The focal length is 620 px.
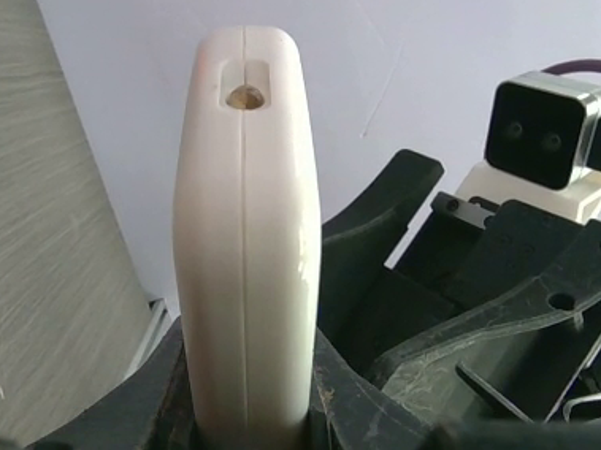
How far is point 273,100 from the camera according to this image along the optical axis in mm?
83

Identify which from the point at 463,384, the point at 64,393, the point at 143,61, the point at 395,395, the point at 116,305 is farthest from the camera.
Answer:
the point at 143,61

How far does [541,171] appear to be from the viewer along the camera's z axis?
27.5 centimetres

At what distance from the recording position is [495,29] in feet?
2.395

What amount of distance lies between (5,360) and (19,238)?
4.27 inches

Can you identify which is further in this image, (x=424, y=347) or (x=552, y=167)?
(x=552, y=167)

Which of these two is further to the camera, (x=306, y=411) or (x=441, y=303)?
(x=441, y=303)

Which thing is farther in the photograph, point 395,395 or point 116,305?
point 116,305

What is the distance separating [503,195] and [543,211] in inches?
1.16

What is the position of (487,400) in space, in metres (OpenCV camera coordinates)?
(0.061, 0.057, 0.203)

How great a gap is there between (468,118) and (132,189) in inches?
16.06

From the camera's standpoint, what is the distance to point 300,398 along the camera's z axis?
84 millimetres

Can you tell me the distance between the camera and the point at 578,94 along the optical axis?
25.9 cm

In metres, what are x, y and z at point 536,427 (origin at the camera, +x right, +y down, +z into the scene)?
(0.013, 0.011, 0.035)

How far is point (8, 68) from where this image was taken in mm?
535

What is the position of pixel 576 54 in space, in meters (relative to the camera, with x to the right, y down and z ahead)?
(0.316, -0.195, 0.741)

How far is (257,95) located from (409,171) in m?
0.199

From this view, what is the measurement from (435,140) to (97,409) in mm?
703

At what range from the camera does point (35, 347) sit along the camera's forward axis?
439 millimetres

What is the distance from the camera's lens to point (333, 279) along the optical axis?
0.826ft

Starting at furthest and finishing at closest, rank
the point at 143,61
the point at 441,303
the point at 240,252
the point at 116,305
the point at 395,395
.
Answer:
the point at 143,61 > the point at 116,305 > the point at 441,303 > the point at 395,395 > the point at 240,252

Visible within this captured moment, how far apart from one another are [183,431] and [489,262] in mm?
188

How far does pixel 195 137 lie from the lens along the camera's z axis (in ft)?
0.253
